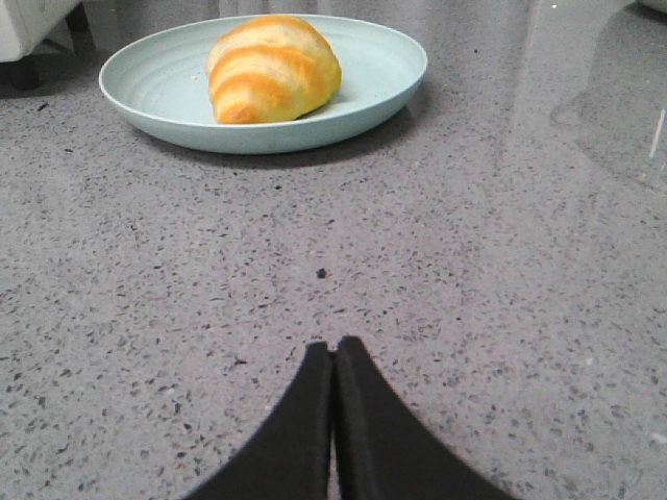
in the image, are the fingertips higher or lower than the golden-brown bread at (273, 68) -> Lower.
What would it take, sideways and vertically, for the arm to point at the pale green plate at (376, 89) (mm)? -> Right: 29 millimeters, up: 45 millimeters.
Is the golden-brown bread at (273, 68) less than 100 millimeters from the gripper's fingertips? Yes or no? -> No.
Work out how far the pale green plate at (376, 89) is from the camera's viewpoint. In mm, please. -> ~344 millimeters.
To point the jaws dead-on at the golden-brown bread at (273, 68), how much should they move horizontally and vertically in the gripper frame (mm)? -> Left: 34 millimeters, up: 60 millimeters.
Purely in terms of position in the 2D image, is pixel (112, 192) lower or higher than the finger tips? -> Higher.
